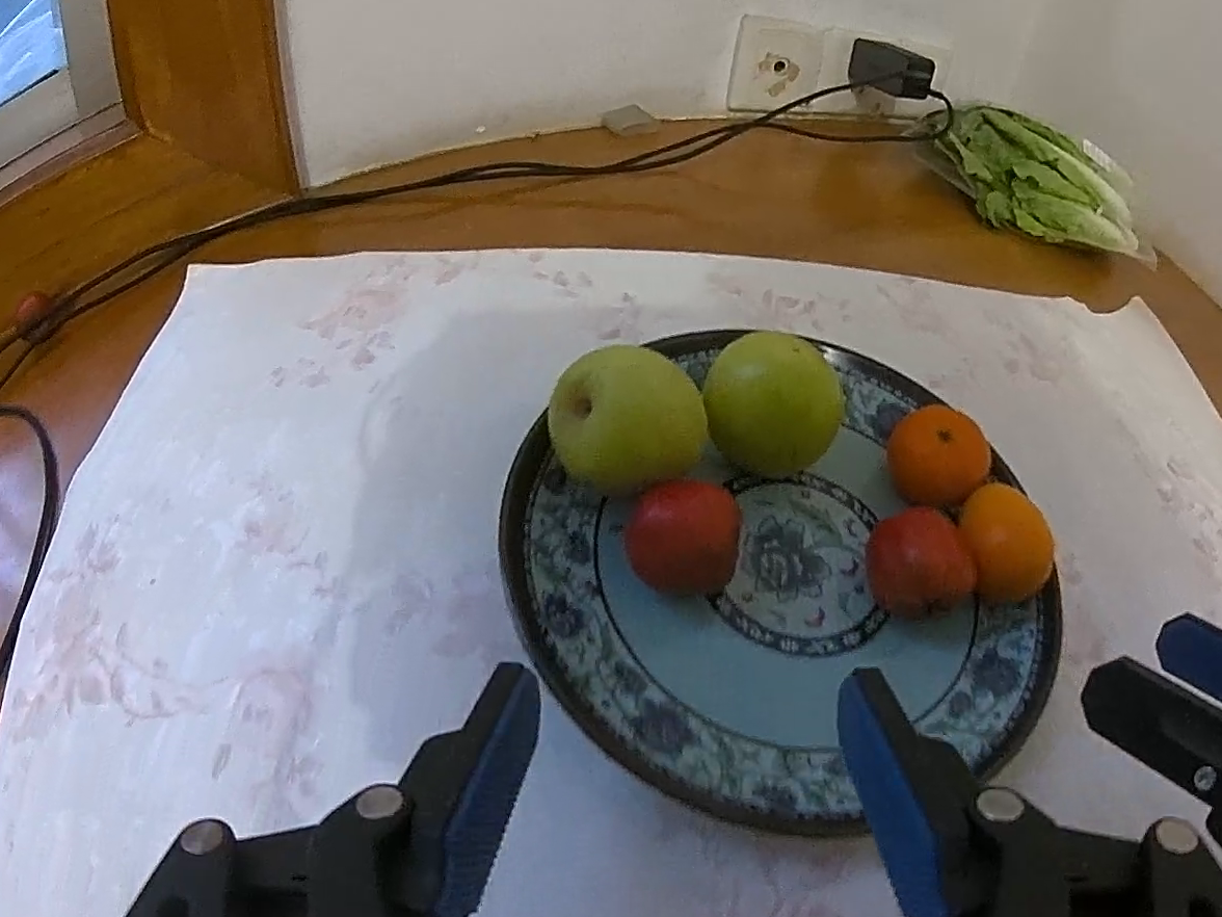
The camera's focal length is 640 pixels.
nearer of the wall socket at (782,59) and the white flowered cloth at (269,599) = white flowered cloth
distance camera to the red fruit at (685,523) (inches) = 6.3
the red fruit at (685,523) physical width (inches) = 1.2
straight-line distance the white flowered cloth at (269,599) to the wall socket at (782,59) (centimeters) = 51.9
